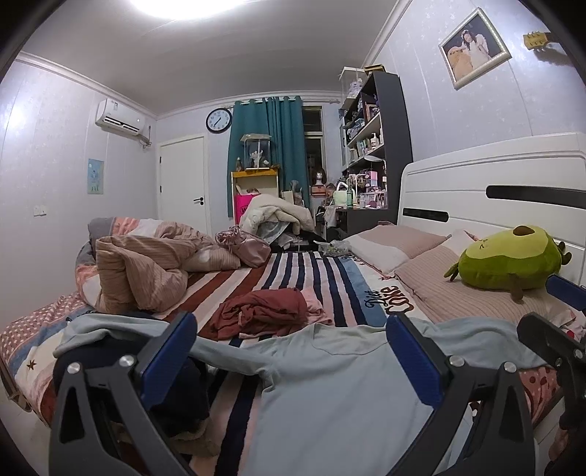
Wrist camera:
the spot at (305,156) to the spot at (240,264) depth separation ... 1.76 meters.
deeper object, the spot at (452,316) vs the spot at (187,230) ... The spot at (187,230).
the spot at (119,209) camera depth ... 2.28 meters.
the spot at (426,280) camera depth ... 0.68 meters.
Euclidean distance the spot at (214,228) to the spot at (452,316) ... 3.23 meters.
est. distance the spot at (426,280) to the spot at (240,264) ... 0.90 meters.
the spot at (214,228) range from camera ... 3.23 meters.
